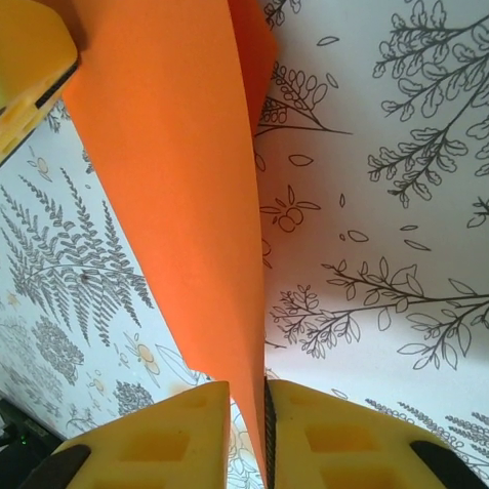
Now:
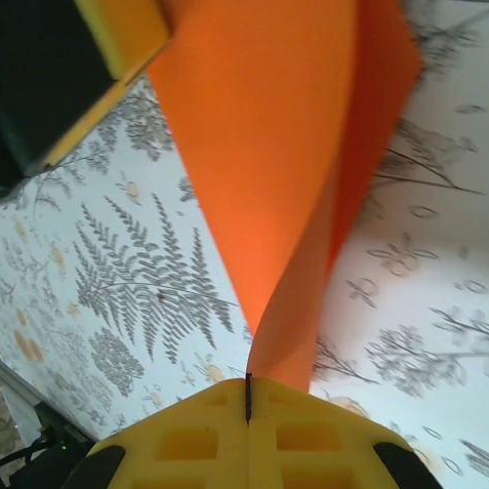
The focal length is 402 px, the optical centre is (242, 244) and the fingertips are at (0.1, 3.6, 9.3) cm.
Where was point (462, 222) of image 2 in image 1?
[337, 168]
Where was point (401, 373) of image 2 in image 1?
[304, 335]
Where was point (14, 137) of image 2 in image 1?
out of view
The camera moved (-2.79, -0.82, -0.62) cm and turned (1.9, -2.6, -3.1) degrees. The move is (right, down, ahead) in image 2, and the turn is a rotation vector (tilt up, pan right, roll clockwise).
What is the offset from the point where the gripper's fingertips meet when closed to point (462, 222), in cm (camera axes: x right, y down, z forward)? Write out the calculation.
In image 1: (337, 168)
Lens distortion: small
Corrected for the turn = (337, 168) rotated by (-1.9, 2.6, 3.1) degrees = (360, 187)
Shift in x = 360 − 462 = -102 px
Pixels from centre = 360 − 242 = 118 px
Depth = (focal length × move right − pixels from centre × move ahead) / shift = (402 × (-2.79) − 118 × (-0.62)) / (-102) = (-1121.58 − (-73.16)) / (-102) = -1048.42 / (-102) = 10.3 cm
Right of the camera = (x − centre x) × depth / focal length = (462 − 242) × 10.3 / 402 = 5.6 cm
Down from the camera = (y − centre y) × depth / focal length = (222 − 244) × 10.3 / 402 = -0.6 cm
From the fingertips = (right, down, depth) − fingertips = (5.6, -0.6, 10.3) − (0.1, 3.6, 9.3) = (5.5, -4.2, 1.0) cm
Would closing now pinch that exact spot? no
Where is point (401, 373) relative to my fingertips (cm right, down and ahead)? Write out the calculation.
In image 1: (304, 335)
Lens distortion: small
Corrected for the turn = (304, 335) rotated by (-1.9, 2.6, 3.1) degrees = (318, 354)
Shift in x = 318 − 401 = -83 px
Pixels from centre = 318 − 242 = 76 px
Depth = (focal length × move right − pixels from centre × move ahead) / shift = (402 × (-2.79) − 76 × (-0.62)) / (-83) = (-1121.58 − (-47.12)) / (-83) = -1074.46 / (-83) = 12.9 cm
Right of the camera = (x − centre x) × depth / focal length = (401 − 242) × 12.9 / 402 = 5.1 cm
Down from the camera = (y − centre y) × depth / focal length = (373 − 244) × 12.9 / 402 = 4.1 cm
From the fingertips = (right, down, depth) − fingertips = (5.1, 4.1, 12.9) − (0.1, 3.6, 9.3) = (5.0, 0.5, 3.6) cm
Would closing now pinch that exact spot? no
